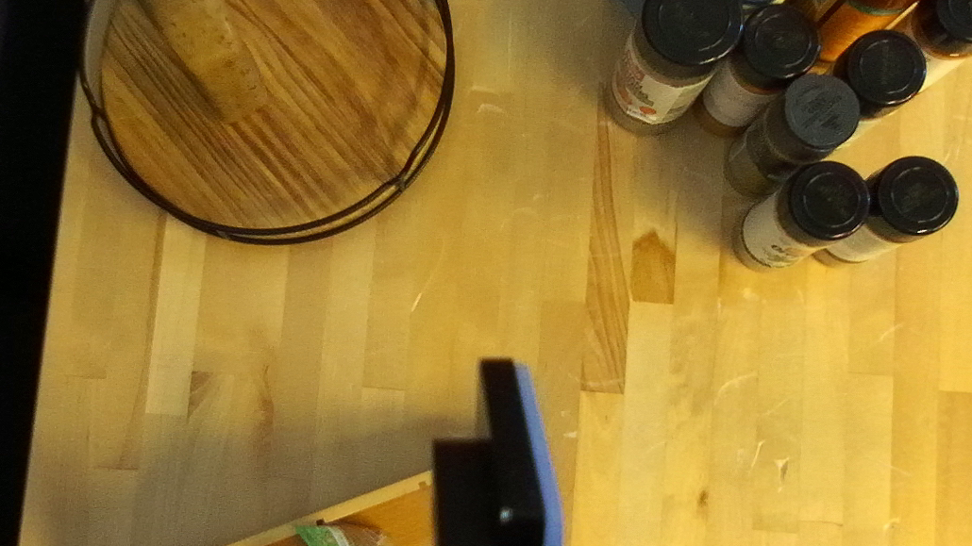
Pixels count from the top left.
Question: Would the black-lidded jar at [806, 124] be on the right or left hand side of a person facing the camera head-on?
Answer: Left.

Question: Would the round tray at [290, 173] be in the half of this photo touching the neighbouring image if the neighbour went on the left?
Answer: Yes.

